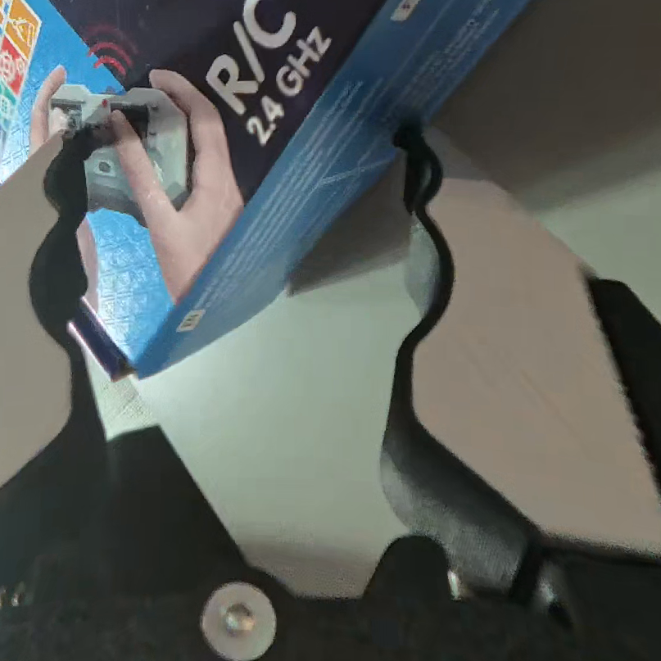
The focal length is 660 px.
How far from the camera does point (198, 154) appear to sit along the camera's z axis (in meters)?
0.118

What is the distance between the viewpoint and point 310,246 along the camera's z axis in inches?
6.69

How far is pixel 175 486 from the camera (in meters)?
0.274

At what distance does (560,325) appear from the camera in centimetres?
9.2

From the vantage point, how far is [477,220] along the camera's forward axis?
0.106 meters

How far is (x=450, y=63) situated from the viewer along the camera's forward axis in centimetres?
12.0

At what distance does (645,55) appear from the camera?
0.125 metres

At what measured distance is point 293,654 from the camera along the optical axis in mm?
56
